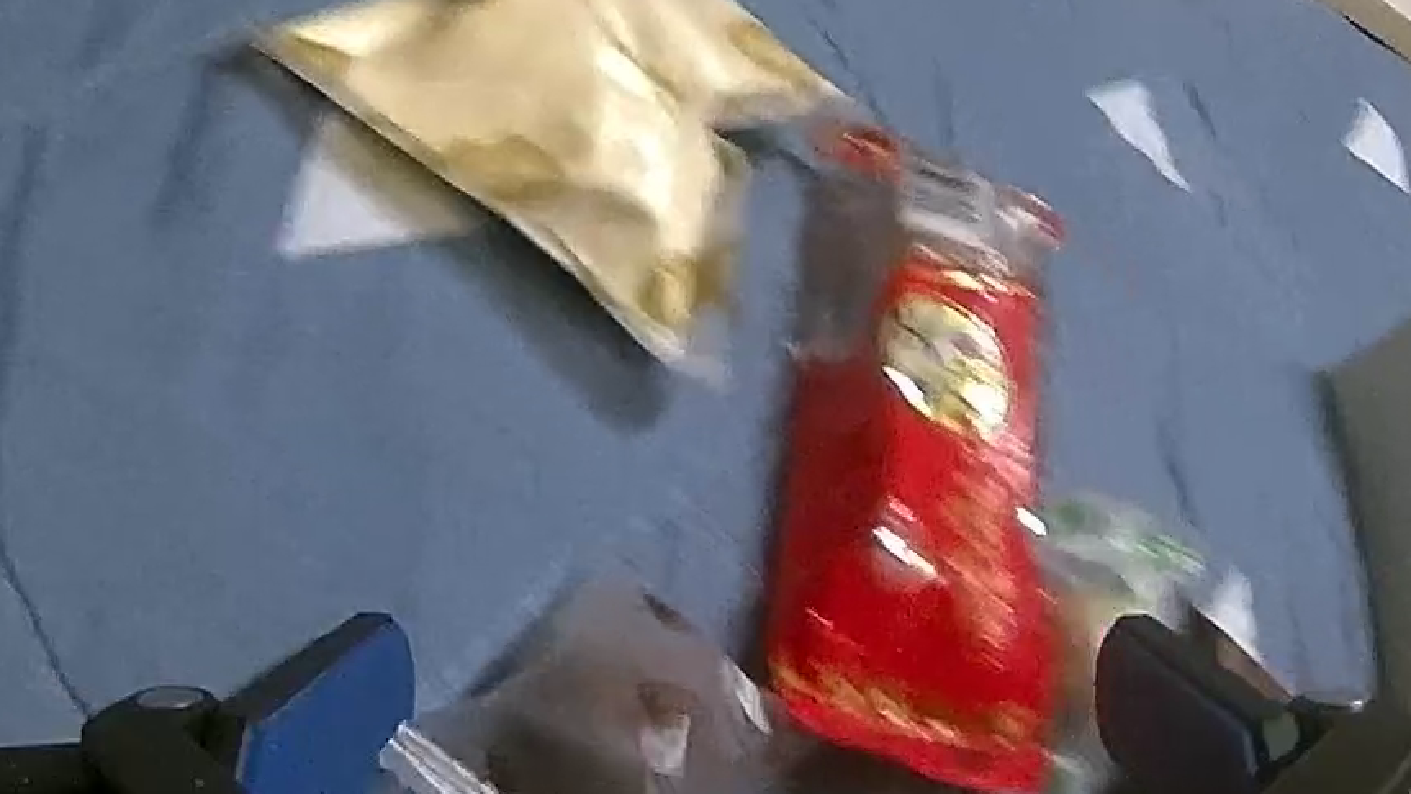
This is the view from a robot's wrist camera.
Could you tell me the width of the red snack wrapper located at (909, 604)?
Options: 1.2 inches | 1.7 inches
1.7 inches

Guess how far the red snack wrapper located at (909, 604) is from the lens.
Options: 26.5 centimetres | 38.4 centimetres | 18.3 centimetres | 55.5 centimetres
18.3 centimetres

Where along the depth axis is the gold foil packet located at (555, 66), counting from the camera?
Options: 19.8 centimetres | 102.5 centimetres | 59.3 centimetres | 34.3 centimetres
19.8 centimetres

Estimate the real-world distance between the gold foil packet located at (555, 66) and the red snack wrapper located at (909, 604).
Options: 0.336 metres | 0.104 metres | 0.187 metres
0.104 metres

